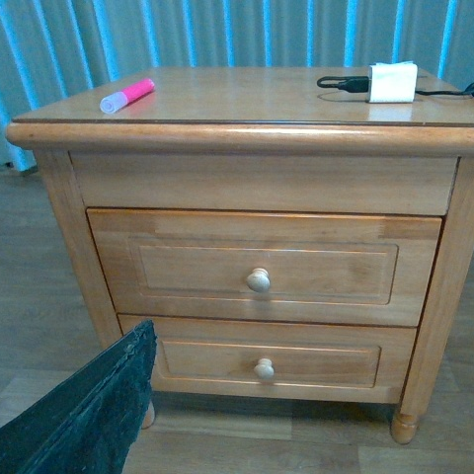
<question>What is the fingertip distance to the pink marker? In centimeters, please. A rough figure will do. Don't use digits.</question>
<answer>Forty-two centimetres</answer>
